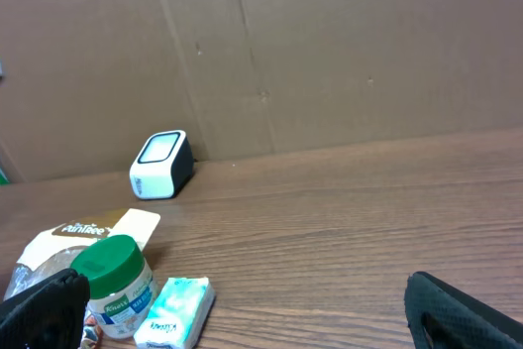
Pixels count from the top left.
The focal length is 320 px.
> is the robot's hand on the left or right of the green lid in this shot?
right
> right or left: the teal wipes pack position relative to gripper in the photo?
left
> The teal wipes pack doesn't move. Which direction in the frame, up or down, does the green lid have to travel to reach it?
down
